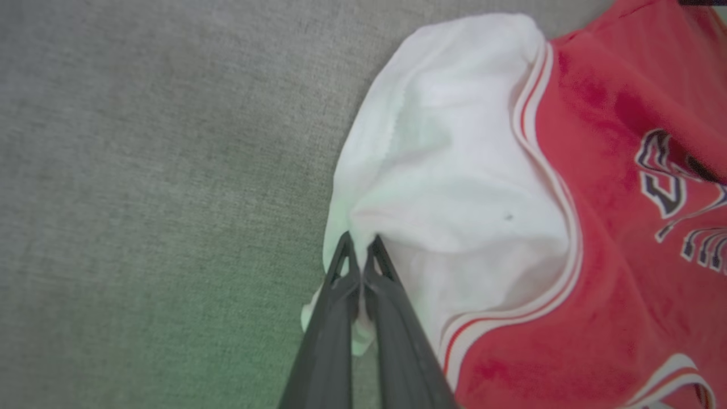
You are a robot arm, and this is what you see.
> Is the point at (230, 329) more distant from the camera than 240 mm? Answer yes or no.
No.
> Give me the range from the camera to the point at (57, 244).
88 mm.
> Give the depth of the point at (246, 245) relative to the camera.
103 mm.
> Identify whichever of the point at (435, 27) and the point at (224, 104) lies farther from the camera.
The point at (435, 27).
